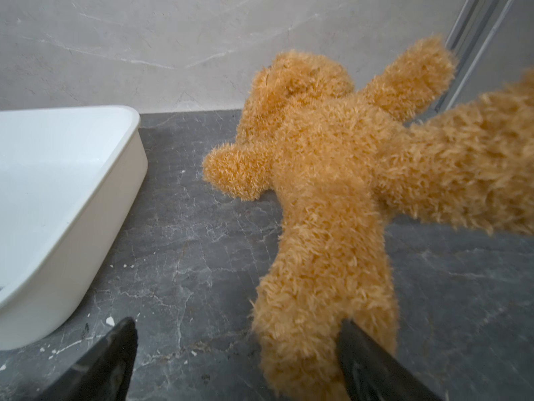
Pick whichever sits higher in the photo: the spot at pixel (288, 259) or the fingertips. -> The spot at pixel (288, 259) is higher in the photo.
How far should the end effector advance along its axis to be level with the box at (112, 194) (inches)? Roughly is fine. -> 5 in or so.
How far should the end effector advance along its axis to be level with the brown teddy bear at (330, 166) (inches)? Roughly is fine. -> 4 in or so.
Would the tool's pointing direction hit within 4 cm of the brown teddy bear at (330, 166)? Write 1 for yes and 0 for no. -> 0
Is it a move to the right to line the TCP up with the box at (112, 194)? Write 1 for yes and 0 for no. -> 0
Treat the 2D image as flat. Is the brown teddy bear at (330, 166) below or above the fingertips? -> The brown teddy bear at (330, 166) appears above the fingertips in the 2D image.
